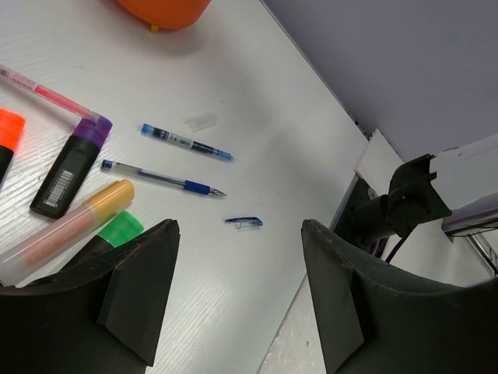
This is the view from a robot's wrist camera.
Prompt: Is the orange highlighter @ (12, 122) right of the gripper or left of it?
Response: left

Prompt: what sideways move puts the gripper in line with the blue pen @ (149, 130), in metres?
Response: left by 0.103 m

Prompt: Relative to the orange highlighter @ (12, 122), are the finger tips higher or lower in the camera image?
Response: lower

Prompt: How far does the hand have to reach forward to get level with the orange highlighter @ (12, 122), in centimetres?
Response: ~11.4 cm

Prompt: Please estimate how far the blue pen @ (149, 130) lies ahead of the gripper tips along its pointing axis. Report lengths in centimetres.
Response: ~17.7 cm

